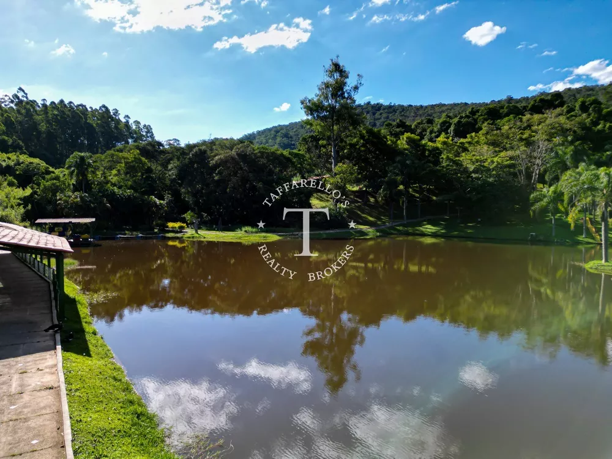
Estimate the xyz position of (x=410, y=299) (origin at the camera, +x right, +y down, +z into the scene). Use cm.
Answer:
(358, 239, 1214)

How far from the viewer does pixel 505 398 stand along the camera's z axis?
6.19 m

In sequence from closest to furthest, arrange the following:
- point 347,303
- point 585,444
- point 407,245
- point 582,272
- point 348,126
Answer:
point 585,444, point 347,303, point 582,272, point 407,245, point 348,126

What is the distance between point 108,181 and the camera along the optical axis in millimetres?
32969

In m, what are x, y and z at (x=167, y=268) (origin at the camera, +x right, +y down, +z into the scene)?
(-6.61, 1.89, 17.02)

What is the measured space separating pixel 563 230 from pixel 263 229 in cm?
2279

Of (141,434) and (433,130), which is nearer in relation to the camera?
(141,434)

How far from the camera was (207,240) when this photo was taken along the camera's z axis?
87.5ft

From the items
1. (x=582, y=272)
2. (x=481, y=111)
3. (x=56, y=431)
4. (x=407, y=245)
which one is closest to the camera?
(x=56, y=431)

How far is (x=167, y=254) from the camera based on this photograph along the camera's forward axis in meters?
21.0

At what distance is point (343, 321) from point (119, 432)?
21.1 feet

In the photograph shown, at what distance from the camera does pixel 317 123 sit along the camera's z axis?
1326 inches

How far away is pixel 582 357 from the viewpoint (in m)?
7.80

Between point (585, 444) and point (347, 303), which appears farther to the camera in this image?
point (347, 303)

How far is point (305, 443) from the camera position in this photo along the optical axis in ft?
16.5

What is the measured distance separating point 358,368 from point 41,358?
18.8 feet

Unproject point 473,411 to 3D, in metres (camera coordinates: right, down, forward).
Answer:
(2.73, 2.96, 5.79)

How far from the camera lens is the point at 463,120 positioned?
159ft

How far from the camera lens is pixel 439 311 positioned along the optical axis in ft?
36.0

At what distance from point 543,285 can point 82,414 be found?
15226 millimetres

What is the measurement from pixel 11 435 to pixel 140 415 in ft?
5.21

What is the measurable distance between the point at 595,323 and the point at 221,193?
27572 mm

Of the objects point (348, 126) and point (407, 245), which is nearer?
point (407, 245)
